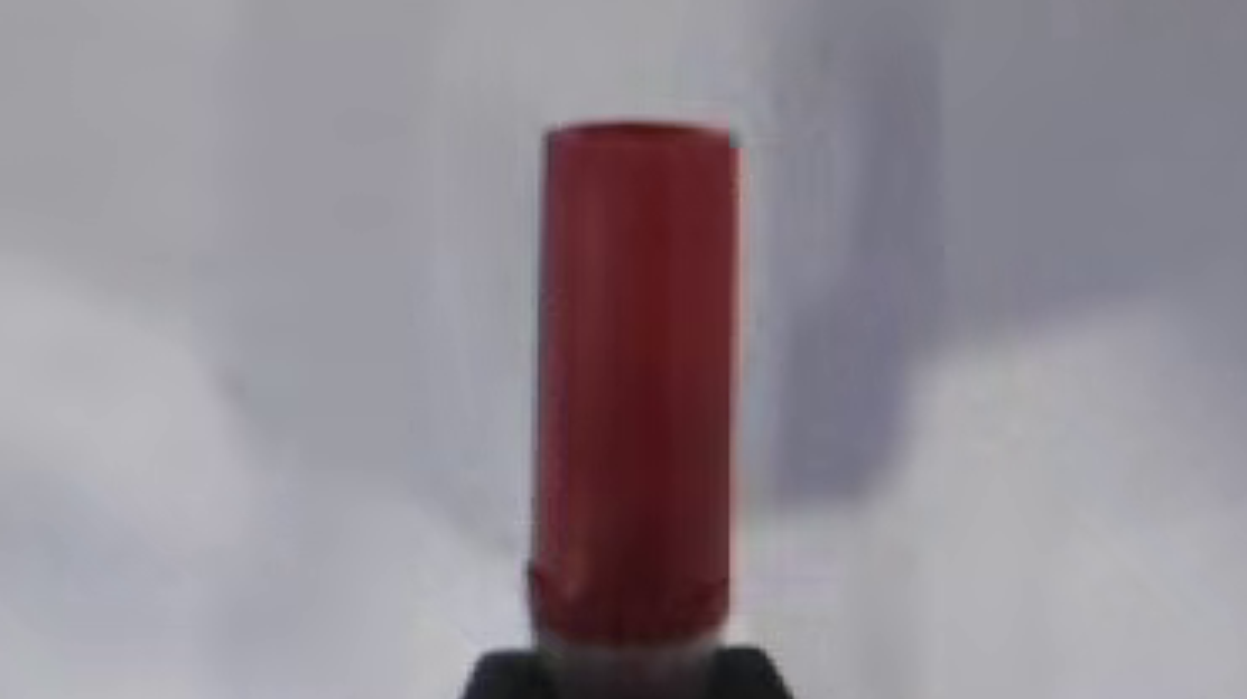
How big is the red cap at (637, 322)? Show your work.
Real size ≈ 3.3 cm
Edge pixels: (626, 644), (645, 121)
Size in pixels = √((645 − 626)² + (644 − 121)²) = 523 px
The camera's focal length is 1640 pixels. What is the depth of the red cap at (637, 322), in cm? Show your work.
Distance = focal length × real size ÷ size in pixels = 1640 × 3.3 ÷ 523 = 10.3 cm
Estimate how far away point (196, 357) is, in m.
0.138
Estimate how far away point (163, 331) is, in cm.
13.7
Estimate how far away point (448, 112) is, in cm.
12.8
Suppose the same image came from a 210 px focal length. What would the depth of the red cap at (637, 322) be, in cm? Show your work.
Distance = focal length × real size ÷ size in pixels = 210 × 3.3 ÷ 523 = 1.3 cm
